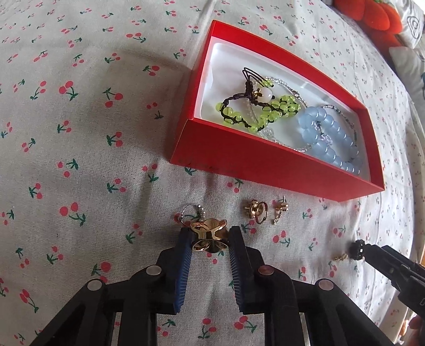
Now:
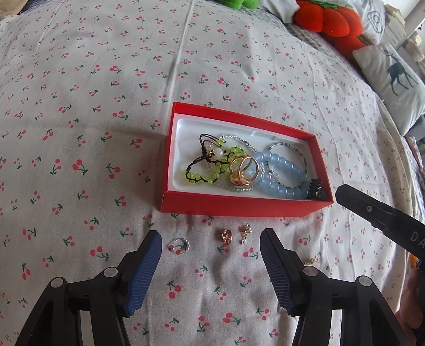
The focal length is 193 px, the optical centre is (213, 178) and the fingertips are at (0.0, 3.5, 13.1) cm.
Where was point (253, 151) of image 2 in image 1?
[303, 106]
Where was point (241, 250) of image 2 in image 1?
[271, 233]
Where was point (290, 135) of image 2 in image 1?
[343, 101]
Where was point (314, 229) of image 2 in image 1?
[350, 219]
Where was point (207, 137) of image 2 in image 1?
[251, 73]
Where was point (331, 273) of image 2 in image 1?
[358, 275]
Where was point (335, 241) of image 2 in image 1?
[365, 238]
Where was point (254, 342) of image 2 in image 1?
out of view
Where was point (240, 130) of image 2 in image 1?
[290, 77]
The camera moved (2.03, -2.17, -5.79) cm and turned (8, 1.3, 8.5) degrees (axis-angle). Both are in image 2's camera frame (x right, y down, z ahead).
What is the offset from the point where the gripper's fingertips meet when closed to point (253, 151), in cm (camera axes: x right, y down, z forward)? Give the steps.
Same point in image 1: (303, 106)
Lens distortion: too large to triangulate
Depth by eye ≈ 20.7 cm
Right of the camera = (x - centre x) * depth / focal length = (253 - 213) * 20.7 / 193 = 4.3 cm
Down from the camera = (y - centre y) * depth / focal length = (151 - 178) * 20.7 / 193 = -2.9 cm
From the fingertips = (right, down, depth) - fingertips = (4.3, -2.9, 20.7) - (0.0, 3.5, 13.1) = (4.3, -6.4, 7.6) cm
Between the fingers? no
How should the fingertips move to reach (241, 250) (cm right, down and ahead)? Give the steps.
Same point in image 1: (271, 233)
Lens distortion: small
With the camera's turn undone = (271, 233) rotated by (-8, -1.3, -8.5) degrees = (279, 253)
Parallax in x = 279 - 241 = 38 px
Pixels from centre = 279 - 213 = 66 px
Depth = (focal length * move right - pixels from centre * move ahead) / parallax = (193 * 2.03 - 66 * (-5.79)) / 38 = (391.79 - (-382.14)) / 38 = 773.93 / 38 = 20.4 cm
Right of the camera ≈ 3.1 cm
Down from the camera ≈ 8.0 cm
From the fingertips = (right, down, depth) - fingertips = (3.1, 8.0, 20.4) - (0.0, 3.5, 13.1) = (3.1, 4.5, 7.3) cm
Between the fingers? no
